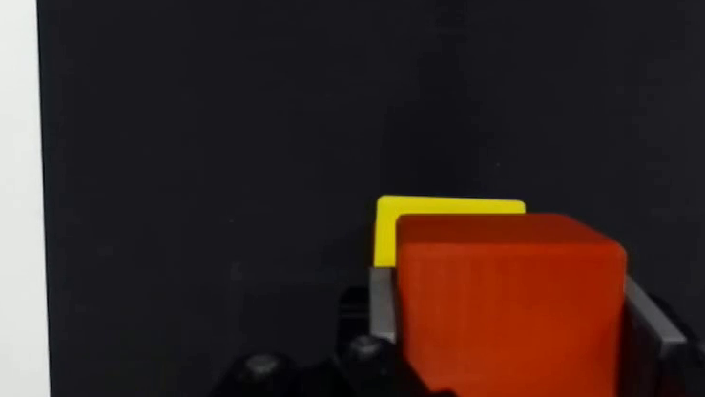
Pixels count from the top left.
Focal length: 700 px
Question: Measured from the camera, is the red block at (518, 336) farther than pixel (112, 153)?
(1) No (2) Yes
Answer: (1)

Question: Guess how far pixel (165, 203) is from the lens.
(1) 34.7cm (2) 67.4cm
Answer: (1)

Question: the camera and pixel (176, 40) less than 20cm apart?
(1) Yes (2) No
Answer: (2)

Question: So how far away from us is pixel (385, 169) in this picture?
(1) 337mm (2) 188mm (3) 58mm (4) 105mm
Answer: (1)

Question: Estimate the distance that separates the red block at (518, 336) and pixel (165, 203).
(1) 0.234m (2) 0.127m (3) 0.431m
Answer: (1)

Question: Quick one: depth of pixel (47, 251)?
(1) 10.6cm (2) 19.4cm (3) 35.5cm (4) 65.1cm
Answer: (3)

